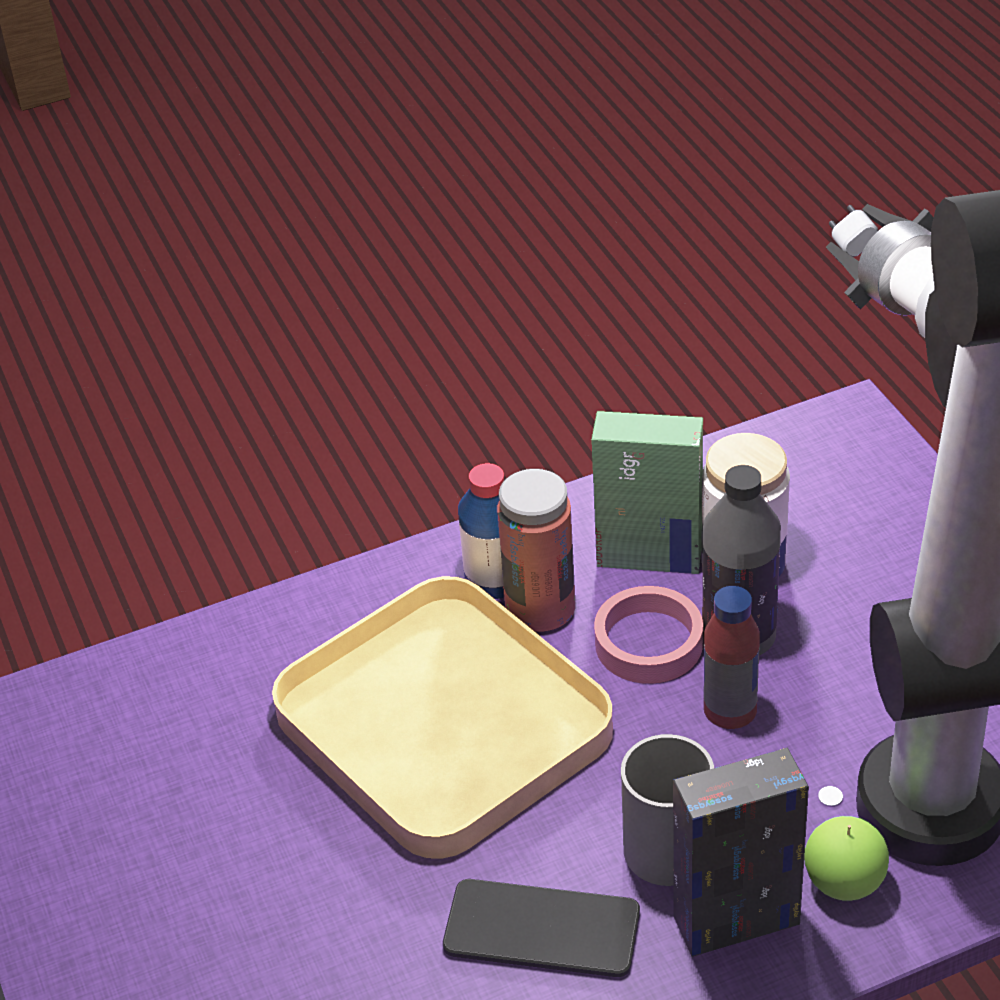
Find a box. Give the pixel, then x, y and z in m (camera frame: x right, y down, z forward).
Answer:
(648, 491), at (0.130, -0.007, 1.858)

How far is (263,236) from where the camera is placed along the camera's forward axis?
12.167 feet

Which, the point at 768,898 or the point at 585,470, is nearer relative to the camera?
the point at 768,898

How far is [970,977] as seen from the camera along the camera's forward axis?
2.528 m

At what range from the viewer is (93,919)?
5.510 feet

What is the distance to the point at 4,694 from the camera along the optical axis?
1.861 metres

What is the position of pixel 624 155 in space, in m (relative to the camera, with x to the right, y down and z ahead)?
(0.224, -0.620, 3.825)

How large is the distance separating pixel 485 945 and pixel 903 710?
36.7cm

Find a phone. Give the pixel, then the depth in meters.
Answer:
[542,927], 1.639 meters

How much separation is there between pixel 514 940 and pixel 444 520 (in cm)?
155.9

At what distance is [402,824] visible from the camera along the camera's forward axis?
66.71 inches

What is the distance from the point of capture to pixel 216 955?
164.8 cm

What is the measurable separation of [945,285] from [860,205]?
2436 mm

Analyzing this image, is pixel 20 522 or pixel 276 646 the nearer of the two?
pixel 276 646

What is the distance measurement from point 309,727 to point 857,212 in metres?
0.625

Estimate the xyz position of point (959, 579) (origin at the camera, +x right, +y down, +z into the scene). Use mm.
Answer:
(316, 55, 1464)

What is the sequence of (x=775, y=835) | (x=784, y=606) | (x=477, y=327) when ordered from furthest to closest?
1. (x=477, y=327)
2. (x=784, y=606)
3. (x=775, y=835)

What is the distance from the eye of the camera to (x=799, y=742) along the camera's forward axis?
176.9cm

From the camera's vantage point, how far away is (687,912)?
5.237 feet
